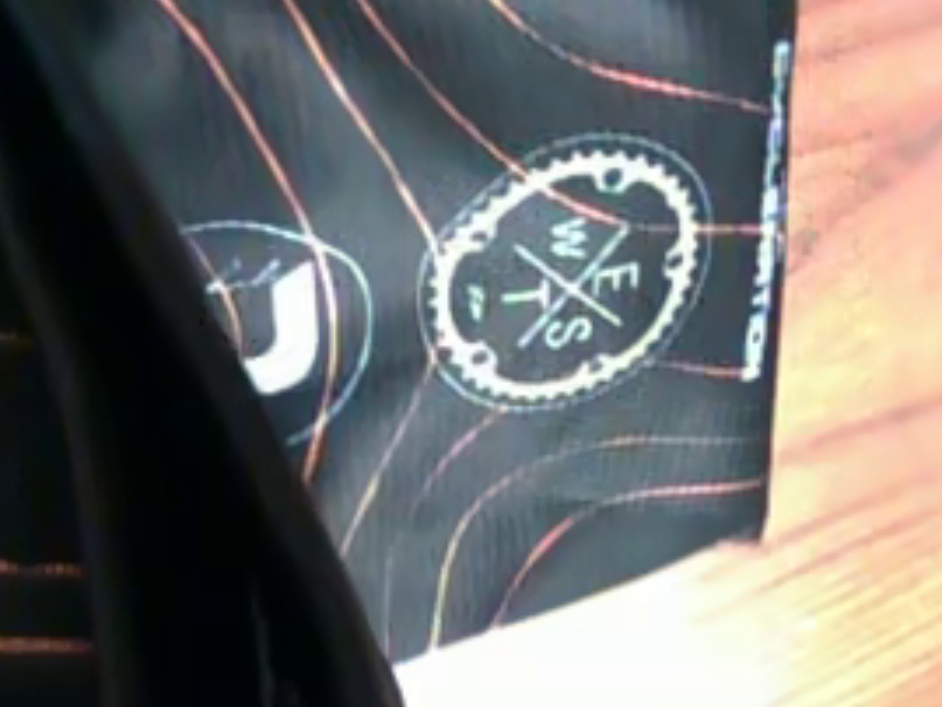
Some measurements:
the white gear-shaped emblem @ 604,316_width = 4.6 centimeters
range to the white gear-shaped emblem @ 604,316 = 17.6 centimeters
